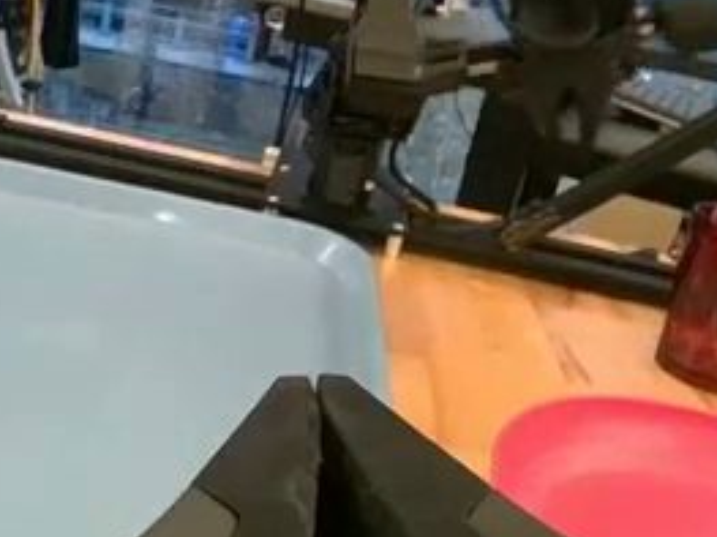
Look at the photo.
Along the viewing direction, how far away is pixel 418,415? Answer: 20.8 inches.
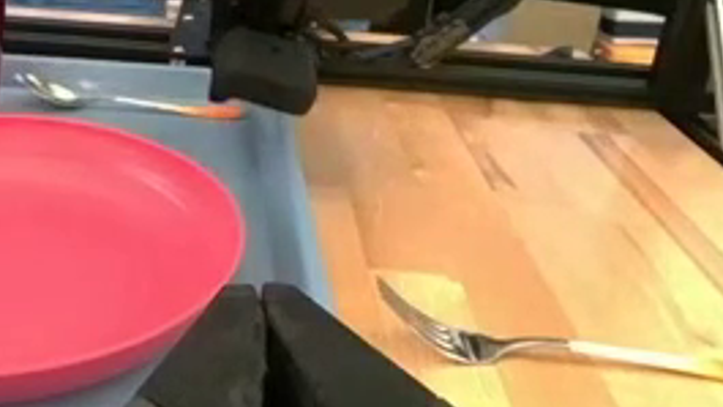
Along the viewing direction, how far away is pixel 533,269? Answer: 21.0 inches.
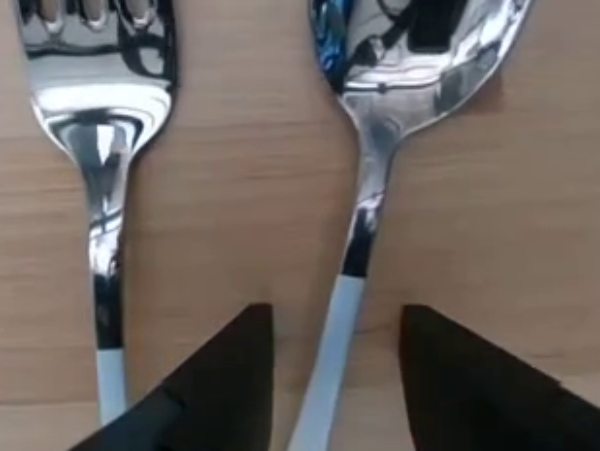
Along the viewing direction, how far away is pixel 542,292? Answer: 4.3 inches.
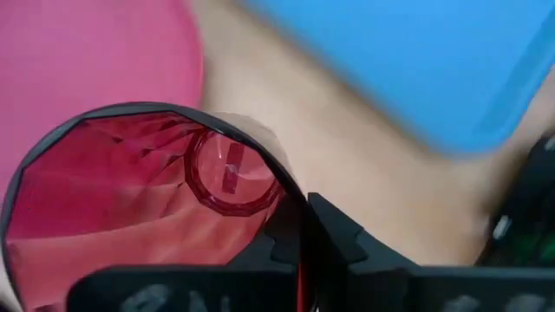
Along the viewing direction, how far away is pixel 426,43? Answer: 10.7 inches.
